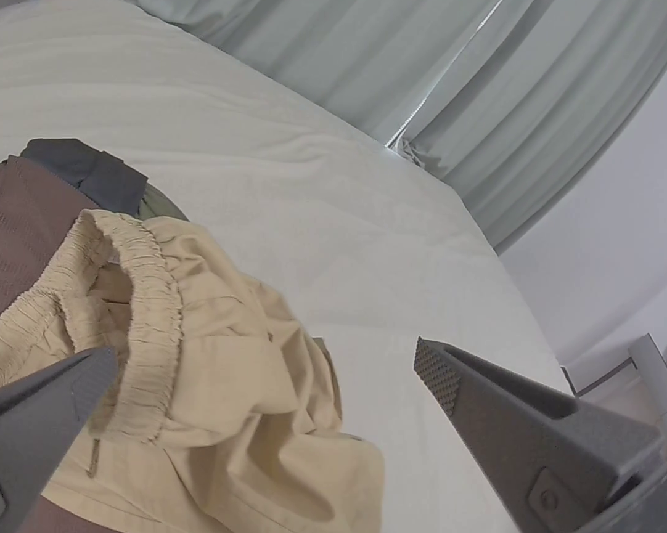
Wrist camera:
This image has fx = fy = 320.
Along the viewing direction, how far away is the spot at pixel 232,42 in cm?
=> Approx. 90.7 cm
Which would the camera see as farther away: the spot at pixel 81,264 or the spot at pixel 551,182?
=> The spot at pixel 551,182
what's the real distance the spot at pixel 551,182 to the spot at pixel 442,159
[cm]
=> Approx. 87.7 cm
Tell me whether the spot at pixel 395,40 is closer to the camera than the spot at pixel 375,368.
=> No
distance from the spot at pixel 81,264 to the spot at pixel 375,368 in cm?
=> Approx. 39.6 cm
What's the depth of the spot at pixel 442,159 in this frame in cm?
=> Approx. 156.4 cm
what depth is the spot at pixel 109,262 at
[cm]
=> Approx. 23.8 cm
